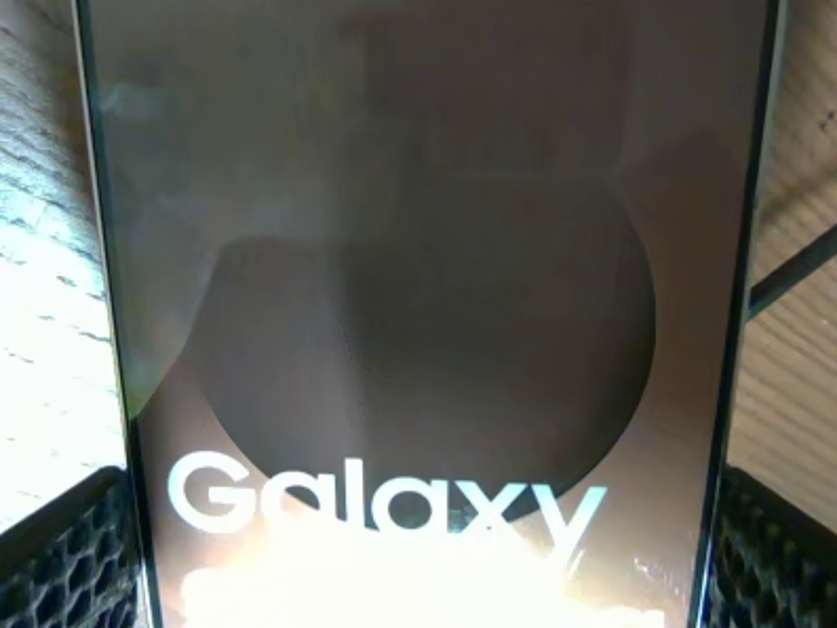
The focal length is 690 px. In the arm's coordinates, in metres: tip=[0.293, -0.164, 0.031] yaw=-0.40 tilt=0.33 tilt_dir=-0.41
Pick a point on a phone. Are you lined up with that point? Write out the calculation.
Phone: pixel (429, 81)
Where the gripper would land: (419, 510)
Offset right in the picture ≈ 0.003 m
Offset up in the picture ≈ 0.058 m
Picture right, in the arm's axes = (cos(yaw), sin(yaw)) = (cos(-0.40), sin(-0.40)) = (0.921, -0.389)
Picture up, in the arm's axes = (-sin(yaw), cos(yaw)) = (0.389, 0.921)
Move = offset right · picture right + offset up · picture up = 0.003 · (0.921, -0.389) + 0.058 · (0.389, 0.921) = (0.025, 0.052) m
Target = tip + move = (0.293, -0.164) + (0.025, 0.052) = (0.318, -0.112) m
Distance to move = √(0.025² + 0.052²) = 0.058 m
Lined up (within 0.02 m)? 0.058 ≥ 0.02, so no
